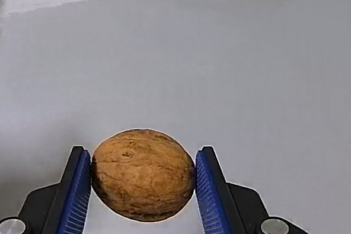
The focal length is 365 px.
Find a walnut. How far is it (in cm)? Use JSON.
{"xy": [143, 182], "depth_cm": 10.9}
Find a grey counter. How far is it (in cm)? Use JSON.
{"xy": [258, 53], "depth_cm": 32.2}
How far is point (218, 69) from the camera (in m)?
0.313
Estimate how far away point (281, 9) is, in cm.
35.3
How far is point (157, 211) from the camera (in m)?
0.111
